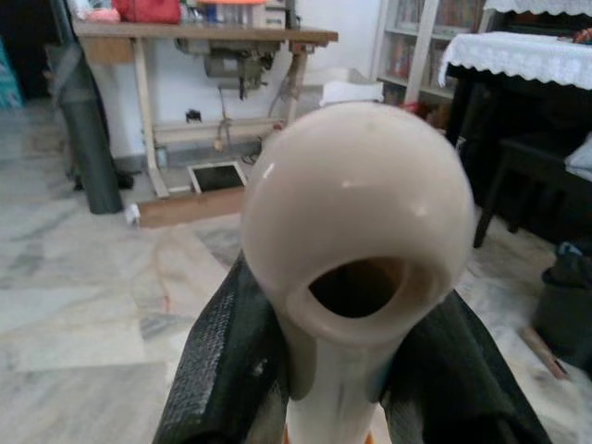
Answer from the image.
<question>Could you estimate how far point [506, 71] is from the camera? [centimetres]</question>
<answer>Approximately 124.0 centimetres</answer>
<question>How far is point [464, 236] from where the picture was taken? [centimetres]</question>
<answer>Approximately 5.3 centimetres</answer>
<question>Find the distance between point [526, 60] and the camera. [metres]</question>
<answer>Approximately 1.188 metres</answer>
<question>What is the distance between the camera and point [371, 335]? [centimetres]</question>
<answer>Approximately 5.7 centimetres</answer>
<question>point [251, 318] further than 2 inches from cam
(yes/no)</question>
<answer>Yes</answer>
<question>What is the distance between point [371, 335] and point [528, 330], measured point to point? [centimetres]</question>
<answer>Approximately 121.6 centimetres</answer>
